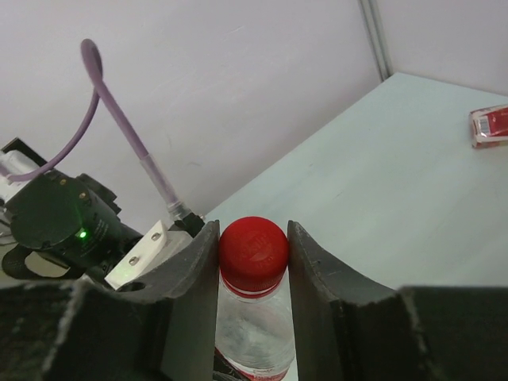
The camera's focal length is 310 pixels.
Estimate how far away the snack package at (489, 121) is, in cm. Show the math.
True size ≈ 7.0 cm
Opposite edges: (488, 107), (492, 146)
Size in pixels = √((492 − 488)² + (146 − 107)²) = 39 px
Depth = focal length × true size / size in pixels = 310 × 7.0 / 39 = 55.6 cm
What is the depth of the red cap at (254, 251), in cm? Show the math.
True size ≈ 3.1 cm
Opposite edges: (254, 217), (254, 292)
Size in pixels = 292 − 217 = 75 px
Depth = focal length × true size / size in pixels = 310 × 3.1 / 75 = 12.8 cm
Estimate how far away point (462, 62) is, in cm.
66.9
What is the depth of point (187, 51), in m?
0.71
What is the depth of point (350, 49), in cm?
84.4
